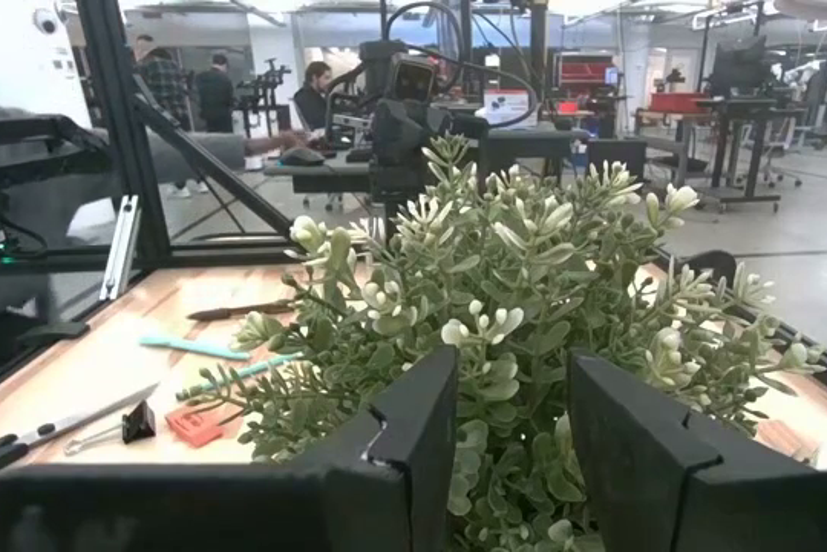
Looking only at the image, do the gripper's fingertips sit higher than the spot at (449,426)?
yes
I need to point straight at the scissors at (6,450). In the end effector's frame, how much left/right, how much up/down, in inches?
left 13.0, down 7.0
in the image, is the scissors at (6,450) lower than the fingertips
yes
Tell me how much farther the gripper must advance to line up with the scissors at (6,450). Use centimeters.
18.3
